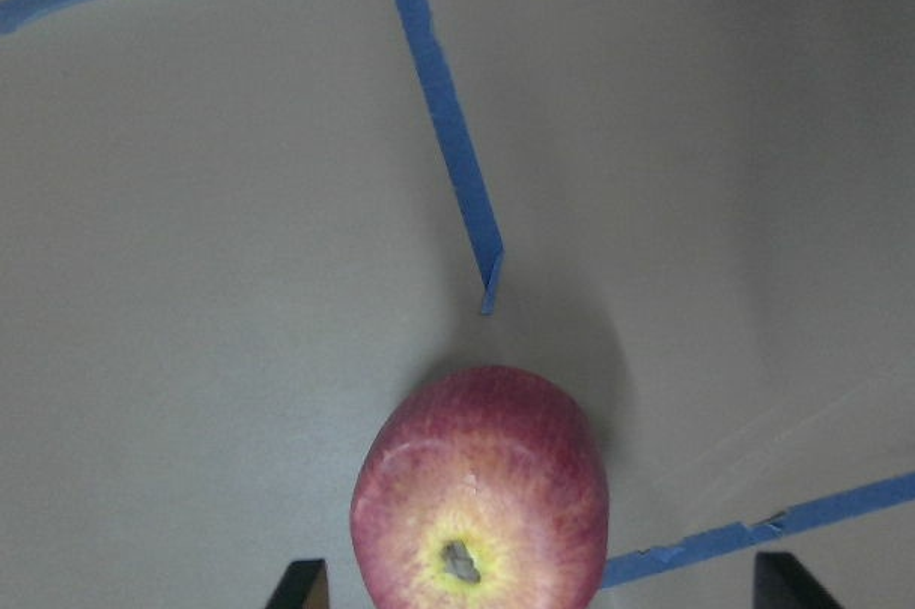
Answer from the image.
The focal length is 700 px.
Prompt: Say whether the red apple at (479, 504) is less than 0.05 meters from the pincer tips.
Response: Yes

